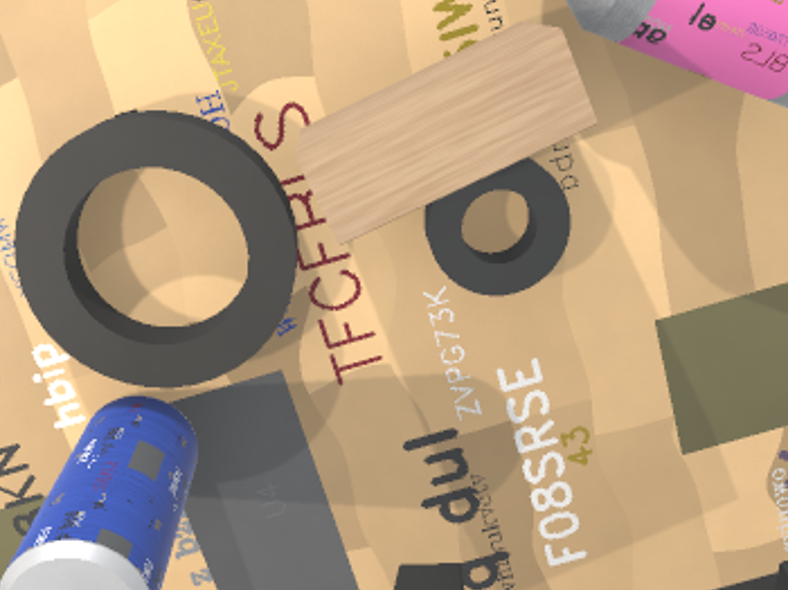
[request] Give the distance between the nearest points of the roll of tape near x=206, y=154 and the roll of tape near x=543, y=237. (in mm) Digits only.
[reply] 56
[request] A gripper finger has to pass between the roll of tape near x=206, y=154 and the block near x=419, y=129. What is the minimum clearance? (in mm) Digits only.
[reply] 18
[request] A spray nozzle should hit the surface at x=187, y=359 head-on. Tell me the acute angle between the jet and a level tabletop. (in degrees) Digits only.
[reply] 90
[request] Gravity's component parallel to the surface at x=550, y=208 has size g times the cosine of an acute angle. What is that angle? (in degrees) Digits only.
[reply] 90
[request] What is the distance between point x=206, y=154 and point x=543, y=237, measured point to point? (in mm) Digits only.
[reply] 145
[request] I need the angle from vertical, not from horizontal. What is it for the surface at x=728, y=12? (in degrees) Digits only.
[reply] 70
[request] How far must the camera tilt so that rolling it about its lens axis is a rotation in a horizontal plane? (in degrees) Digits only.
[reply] 17
